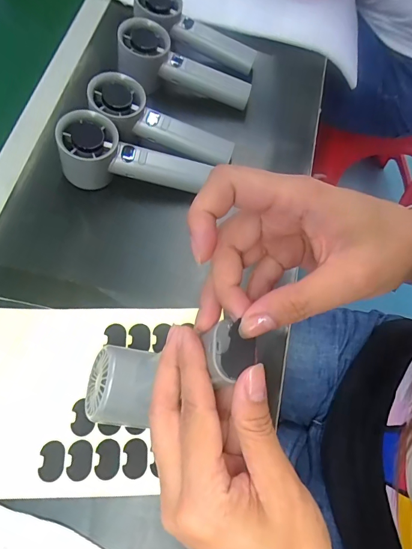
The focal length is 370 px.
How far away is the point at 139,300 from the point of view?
1.160 ft

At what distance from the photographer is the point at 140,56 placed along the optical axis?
1.334ft

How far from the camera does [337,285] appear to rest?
170mm

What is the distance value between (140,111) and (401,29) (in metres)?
0.491

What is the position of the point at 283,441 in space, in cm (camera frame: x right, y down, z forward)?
(9.2, 20.0, 44.7)

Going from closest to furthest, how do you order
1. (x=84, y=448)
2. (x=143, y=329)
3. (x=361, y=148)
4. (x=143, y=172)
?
1. (x=84, y=448)
2. (x=143, y=329)
3. (x=143, y=172)
4. (x=361, y=148)

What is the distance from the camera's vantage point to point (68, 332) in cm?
34.0

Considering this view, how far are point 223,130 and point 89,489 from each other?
40.1cm

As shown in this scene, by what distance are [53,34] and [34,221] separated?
458 mm

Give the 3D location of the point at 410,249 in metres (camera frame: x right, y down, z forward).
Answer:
(0.098, -0.012, 0.180)

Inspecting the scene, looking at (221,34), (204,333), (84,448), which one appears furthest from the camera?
(221,34)

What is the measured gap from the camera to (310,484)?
0.397 meters

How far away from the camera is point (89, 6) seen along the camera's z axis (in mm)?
505

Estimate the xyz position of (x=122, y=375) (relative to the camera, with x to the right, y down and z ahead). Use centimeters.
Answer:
(-6.0, 7.2, 26.7)

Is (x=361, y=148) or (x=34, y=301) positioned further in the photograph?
(x=361, y=148)

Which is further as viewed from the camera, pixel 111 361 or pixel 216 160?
pixel 216 160

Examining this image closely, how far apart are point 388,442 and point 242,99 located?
1.263 ft

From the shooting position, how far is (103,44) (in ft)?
1.544

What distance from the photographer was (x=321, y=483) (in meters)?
0.393

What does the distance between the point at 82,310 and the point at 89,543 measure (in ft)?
0.599

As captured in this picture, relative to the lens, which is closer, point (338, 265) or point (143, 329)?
point (338, 265)

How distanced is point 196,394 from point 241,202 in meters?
0.092

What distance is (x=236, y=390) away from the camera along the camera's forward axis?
0.177 m
